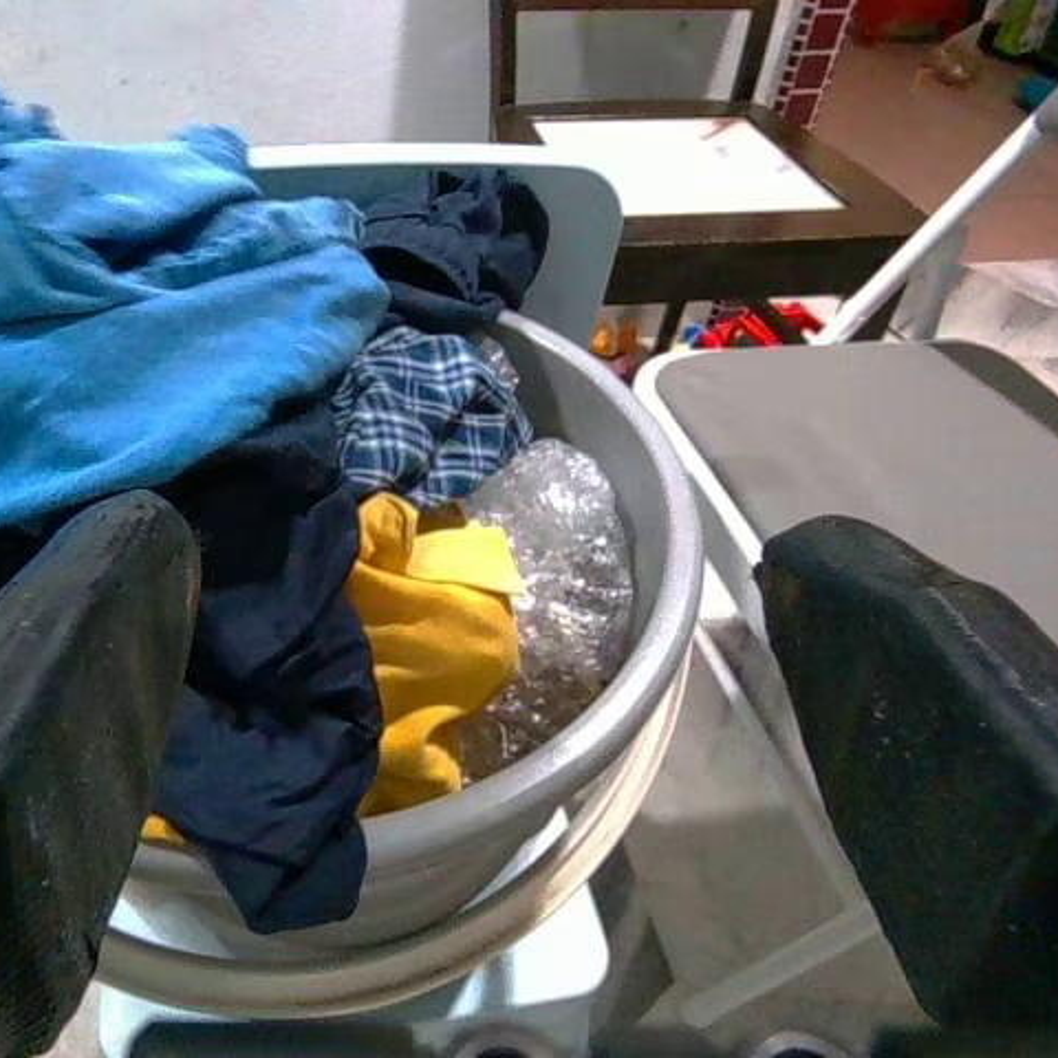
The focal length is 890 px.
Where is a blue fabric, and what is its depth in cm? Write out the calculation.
Position in the image: (267, 772)
Endpoints: (264, 931), (275, 422)
Size in pixels = sqrt((275 - 264)^2 + (931 - 422)^2) = 509 px
Real size ≈ 14.6 cm
Depth = focal length * real size / size in pixels = 890 * 14.6 / 509 = 25.5 cm
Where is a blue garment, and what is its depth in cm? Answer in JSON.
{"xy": [452, 243], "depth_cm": 44.3}
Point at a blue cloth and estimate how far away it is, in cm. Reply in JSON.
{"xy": [7, 325], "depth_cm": 25.6}
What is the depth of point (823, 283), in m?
0.958
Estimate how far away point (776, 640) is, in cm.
10.1
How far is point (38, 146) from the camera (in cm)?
28.2
